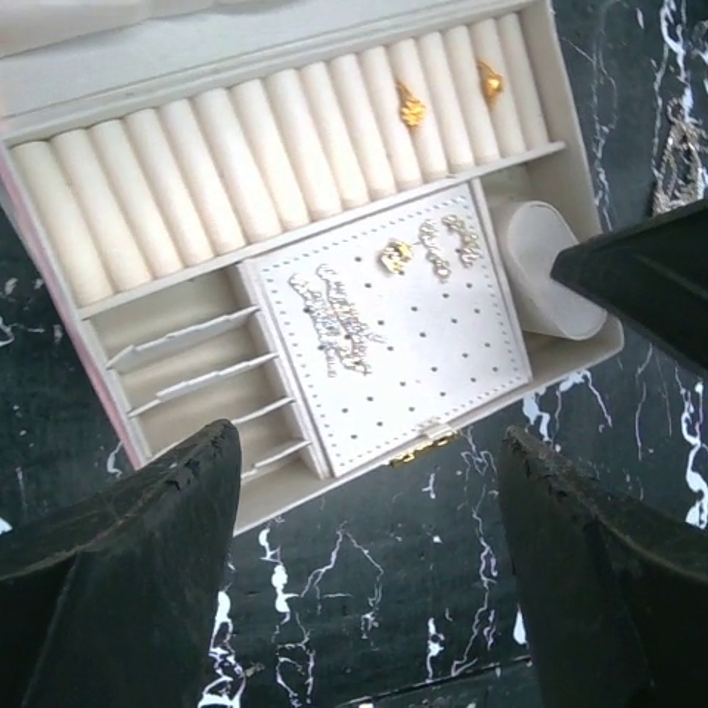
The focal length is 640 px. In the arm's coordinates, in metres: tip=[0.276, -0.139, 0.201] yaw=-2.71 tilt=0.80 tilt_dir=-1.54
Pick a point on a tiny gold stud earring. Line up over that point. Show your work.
Tiny gold stud earring: pixel (412, 106)
Where the gripper would land: (264, 362)
Gap right in the picture ≈ 0.066 m
Gap up in the picture ≈ 0.104 m
Picture right, in the arm's axes = (cos(yaw), sin(yaw)) = (cos(-2.71), sin(-2.71)) = (-0.908, -0.418)
Picture up, in the arm's axes = (-sin(yaw), cos(yaw)) = (0.418, -0.908)
Move = gap right × picture right + gap up × picture up = 0.066 × (-0.908, -0.418) + 0.104 × (0.418, -0.908) = (-0.016, -0.122) m
Target = tip + move = (0.276, -0.139) + (-0.016, -0.122) = (0.260, -0.261) m
Distance to move = √((-0.016)² + (-0.122)²) = 0.123 m
Lined up before the move (within 0.02 m)? 0.123 ≥ 0.02, so no
